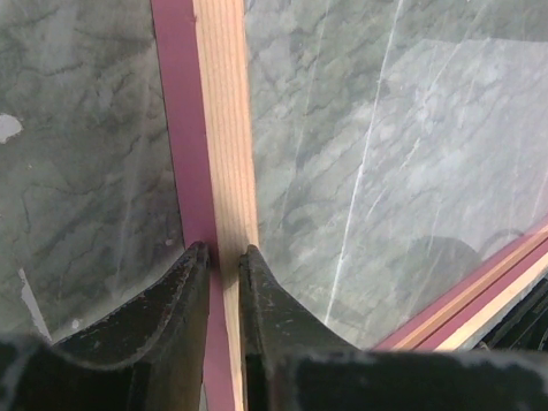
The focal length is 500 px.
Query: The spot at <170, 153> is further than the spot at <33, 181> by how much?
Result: 2.5 cm
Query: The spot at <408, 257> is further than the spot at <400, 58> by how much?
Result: 5.8 cm
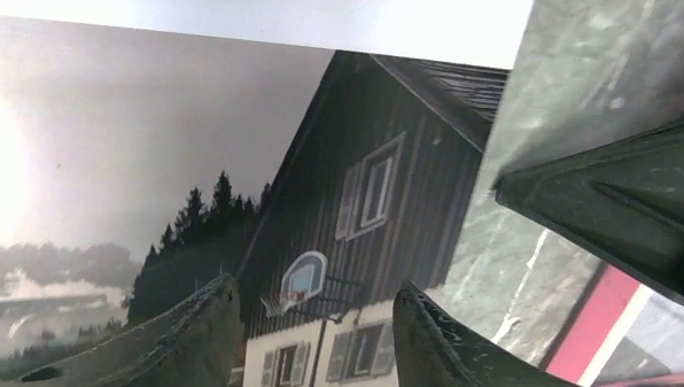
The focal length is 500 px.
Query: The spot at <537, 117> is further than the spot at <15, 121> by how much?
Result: 8.2 cm
